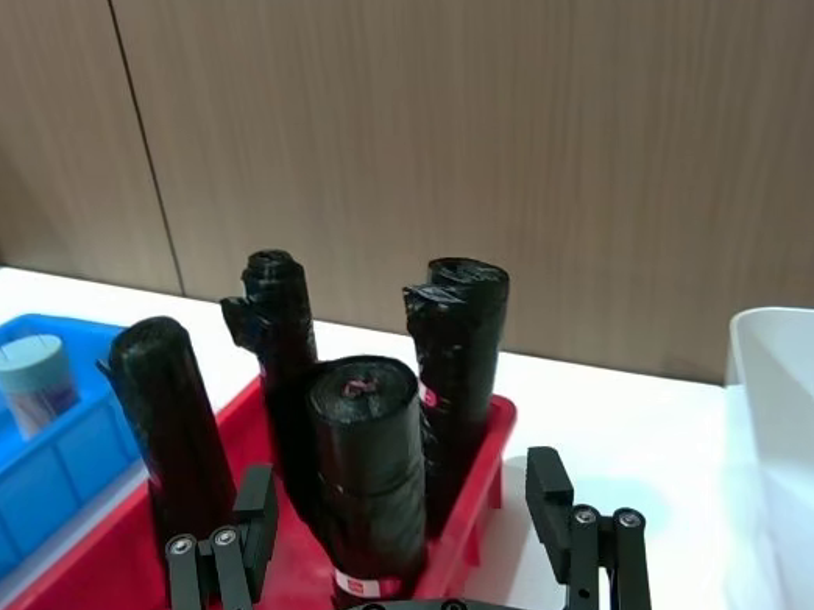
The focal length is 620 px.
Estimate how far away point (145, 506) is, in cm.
32.6
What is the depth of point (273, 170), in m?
0.58
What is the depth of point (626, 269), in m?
0.47
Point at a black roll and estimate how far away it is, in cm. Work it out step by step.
Location: (364, 401)
Opposite edges: (321, 483), (424, 478)
Apparent size = √((424 − 321)² + (483 − 478)²) = 103 px
True size ≈ 4.2 cm
Distance from the camera = focal length × true size ÷ apparent size = 620 × 4.2 ÷ 103 = 25.3 cm
